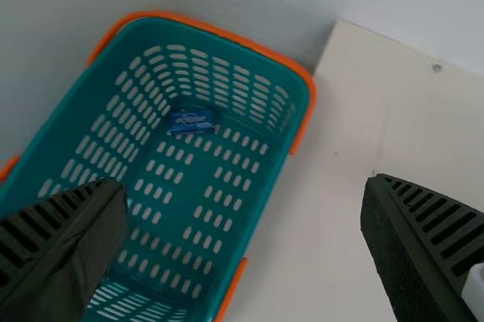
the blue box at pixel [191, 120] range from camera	56.6 centimeters
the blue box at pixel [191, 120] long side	8.3 centimeters
